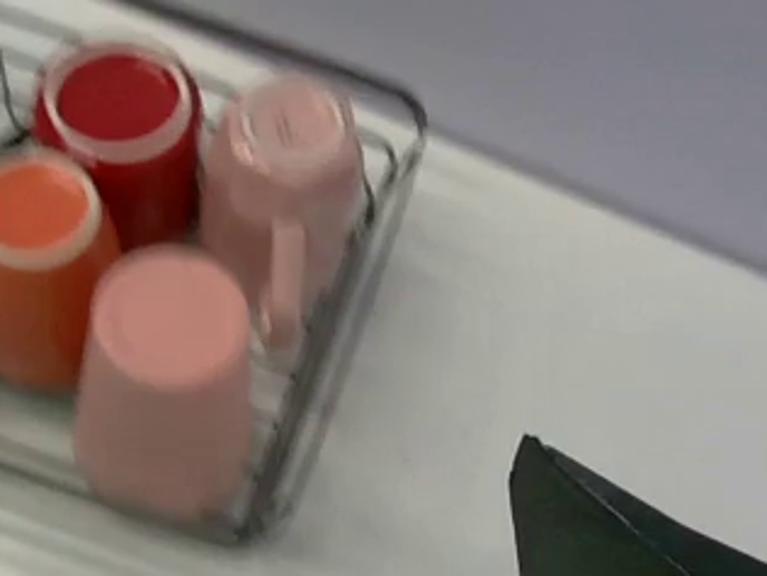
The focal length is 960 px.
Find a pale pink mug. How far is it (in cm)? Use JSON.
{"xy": [163, 416], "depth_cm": 37.0}
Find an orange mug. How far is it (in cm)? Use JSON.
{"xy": [27, 251], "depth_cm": 40.0}
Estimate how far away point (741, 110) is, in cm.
50.4
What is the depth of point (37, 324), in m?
0.427
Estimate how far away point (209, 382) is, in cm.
35.7
